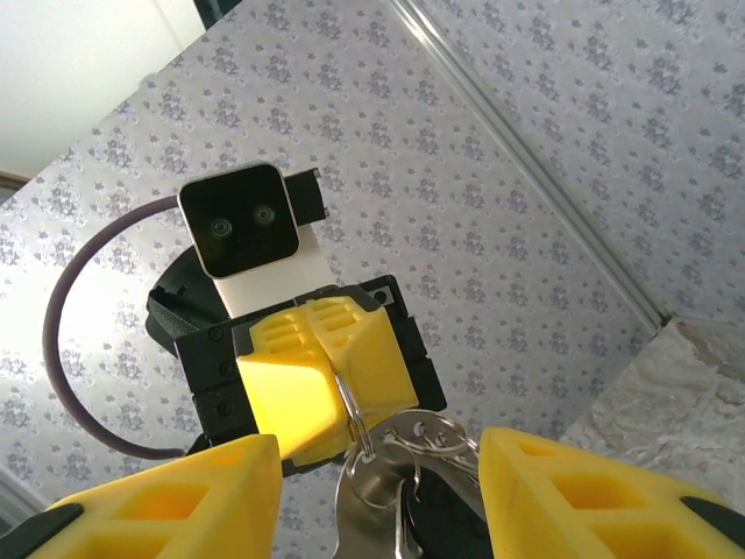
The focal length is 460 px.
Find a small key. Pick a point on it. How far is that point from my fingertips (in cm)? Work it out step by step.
Where the fingertips would meet: at (379, 452), depth ≈ 9.3 cm
Small key: at (448, 530), depth ≈ 11.4 cm
Ahead = object depth − fingertip depth = 11.4 − 9.3 = 2.1 cm
Right of the fingertips ≈ 1.8 cm
Down from the fingertips ≈ 2.8 cm
Straight-line distance = √(ahead² + right² + down²) = √(2.1² + 1.8² + 2.8²) = 3.9 cm
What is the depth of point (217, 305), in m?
0.261
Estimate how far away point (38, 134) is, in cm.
157.3
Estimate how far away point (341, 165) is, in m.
0.797
